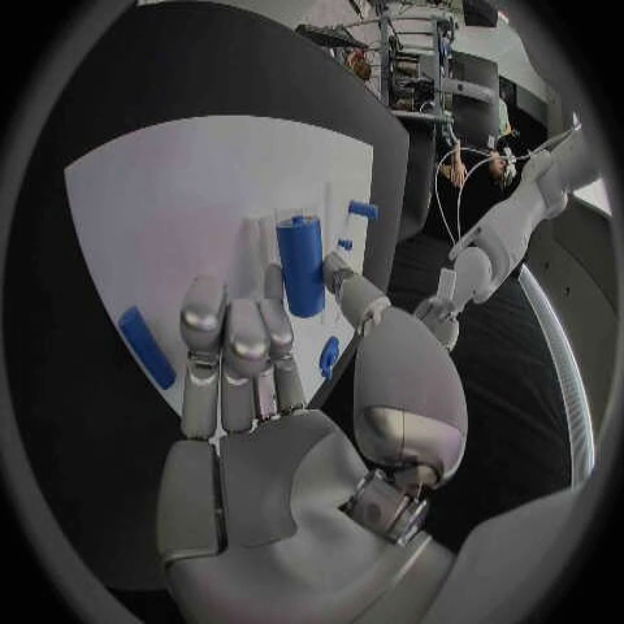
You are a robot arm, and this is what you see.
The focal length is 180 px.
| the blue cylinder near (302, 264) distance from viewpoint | 5.1in. |
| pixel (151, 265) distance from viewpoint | 3.3in. |
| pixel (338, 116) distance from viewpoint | 6.7in. |
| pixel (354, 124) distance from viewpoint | 7.8in. |
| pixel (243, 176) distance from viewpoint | 4.5in. |
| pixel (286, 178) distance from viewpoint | 5.8in. |
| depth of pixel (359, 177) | 9.9in. |
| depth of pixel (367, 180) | 10.8in. |
